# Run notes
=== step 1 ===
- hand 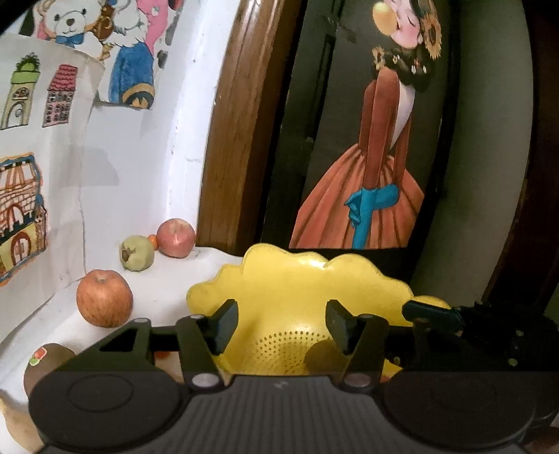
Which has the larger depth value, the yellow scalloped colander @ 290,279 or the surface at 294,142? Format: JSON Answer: {"value": "surface at 294,142"}
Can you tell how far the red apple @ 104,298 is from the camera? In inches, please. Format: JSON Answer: {"value_in": 8.4}
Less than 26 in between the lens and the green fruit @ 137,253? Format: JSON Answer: {"value": true}
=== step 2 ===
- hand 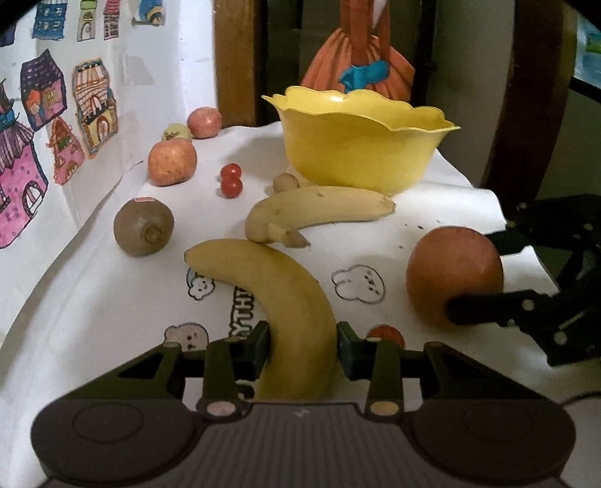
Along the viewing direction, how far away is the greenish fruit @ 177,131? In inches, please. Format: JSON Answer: {"value_in": 15.2}
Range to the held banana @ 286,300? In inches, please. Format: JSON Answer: {"value_in": 5.8}
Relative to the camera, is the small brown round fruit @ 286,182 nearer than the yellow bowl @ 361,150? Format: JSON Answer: {"value": false}
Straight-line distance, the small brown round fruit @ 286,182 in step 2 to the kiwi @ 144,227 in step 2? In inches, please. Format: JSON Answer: {"value_in": 6.0}
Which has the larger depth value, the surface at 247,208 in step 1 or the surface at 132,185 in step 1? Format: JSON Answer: {"value": "surface at 247,208 in step 1"}
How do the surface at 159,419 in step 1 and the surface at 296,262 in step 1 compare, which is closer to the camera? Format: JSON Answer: {"value": "surface at 159,419 in step 1"}
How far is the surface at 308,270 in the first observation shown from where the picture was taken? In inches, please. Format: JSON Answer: {"value_in": 10.9}
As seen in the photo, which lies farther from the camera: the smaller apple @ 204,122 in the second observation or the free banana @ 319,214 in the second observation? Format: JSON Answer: {"value": "smaller apple"}
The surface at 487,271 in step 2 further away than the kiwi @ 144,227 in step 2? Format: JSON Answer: {"value": false}
